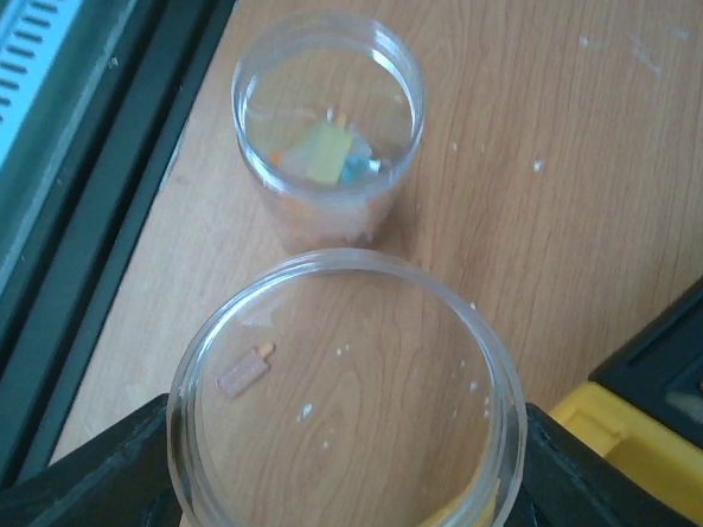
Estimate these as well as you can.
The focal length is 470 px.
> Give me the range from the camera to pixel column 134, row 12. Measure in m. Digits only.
0.281
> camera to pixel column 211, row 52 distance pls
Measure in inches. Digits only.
11.0
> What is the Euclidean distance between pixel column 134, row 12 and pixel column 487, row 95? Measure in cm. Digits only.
22.3
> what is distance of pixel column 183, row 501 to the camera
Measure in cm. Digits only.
8.4
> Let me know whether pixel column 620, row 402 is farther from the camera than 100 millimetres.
yes
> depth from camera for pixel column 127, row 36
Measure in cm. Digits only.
27.8
